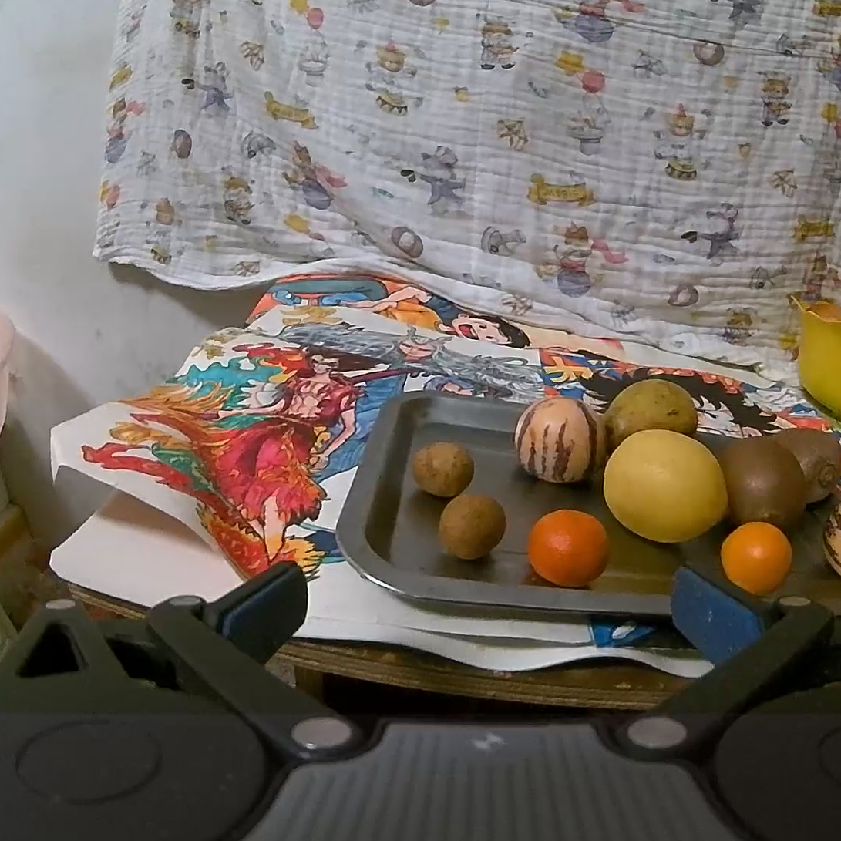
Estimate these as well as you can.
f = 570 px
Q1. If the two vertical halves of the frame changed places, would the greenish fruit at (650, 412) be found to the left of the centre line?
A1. Yes

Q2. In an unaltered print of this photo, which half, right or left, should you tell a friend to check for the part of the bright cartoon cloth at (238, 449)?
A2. Left

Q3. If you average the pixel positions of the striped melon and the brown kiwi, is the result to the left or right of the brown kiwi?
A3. Left

